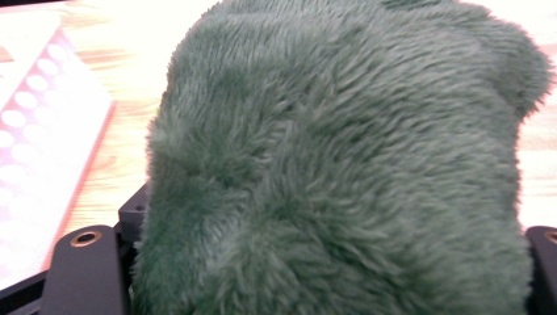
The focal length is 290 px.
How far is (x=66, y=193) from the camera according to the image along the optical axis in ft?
0.689

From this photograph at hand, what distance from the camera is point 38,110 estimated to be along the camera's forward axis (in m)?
0.187

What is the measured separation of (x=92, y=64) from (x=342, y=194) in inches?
13.42

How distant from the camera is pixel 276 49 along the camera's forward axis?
62 mm

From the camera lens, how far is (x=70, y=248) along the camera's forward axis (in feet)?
0.237

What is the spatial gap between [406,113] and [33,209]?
231mm

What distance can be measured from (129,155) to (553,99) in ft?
1.066

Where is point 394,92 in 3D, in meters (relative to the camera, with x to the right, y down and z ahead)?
(0.022, -0.012, 0.054)

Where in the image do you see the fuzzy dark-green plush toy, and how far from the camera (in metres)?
(342, 163), 0.055 metres

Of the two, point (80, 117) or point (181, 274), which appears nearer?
point (181, 274)

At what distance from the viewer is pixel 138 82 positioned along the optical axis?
27.7 centimetres

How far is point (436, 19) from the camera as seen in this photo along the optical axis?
0.060 meters

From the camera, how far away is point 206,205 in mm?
63

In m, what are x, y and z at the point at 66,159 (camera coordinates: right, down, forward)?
(-0.156, 0.002, 0.210)

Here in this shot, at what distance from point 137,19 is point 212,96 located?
340 millimetres

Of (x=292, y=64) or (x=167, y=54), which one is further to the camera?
(x=167, y=54)

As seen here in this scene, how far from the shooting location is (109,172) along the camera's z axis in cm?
22.7

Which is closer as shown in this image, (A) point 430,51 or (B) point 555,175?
(A) point 430,51
